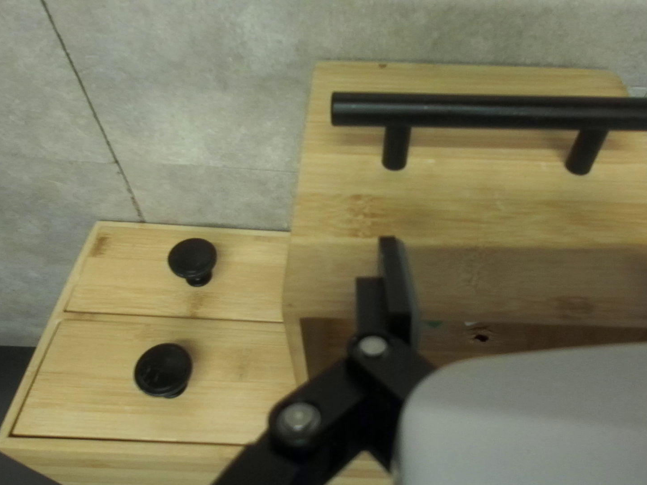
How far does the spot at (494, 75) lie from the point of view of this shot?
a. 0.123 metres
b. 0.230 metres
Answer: b
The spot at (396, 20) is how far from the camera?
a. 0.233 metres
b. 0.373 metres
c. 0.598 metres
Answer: a
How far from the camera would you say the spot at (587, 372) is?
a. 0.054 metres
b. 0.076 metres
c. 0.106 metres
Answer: b
